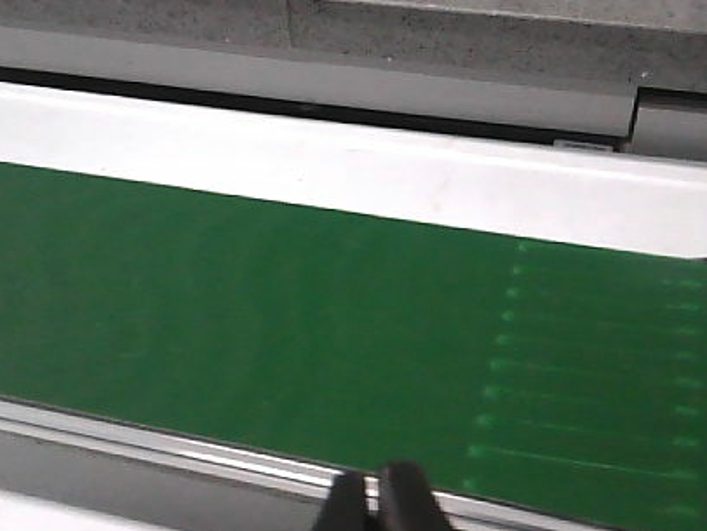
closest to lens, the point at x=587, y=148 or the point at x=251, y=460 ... The point at x=251, y=460
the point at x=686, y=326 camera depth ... 35.9 cm
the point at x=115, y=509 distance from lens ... 38.7 cm
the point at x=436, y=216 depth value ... 54.0 cm
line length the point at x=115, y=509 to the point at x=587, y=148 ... 38.1 cm
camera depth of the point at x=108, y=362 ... 36.1 cm
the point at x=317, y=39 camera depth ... 57.1 cm
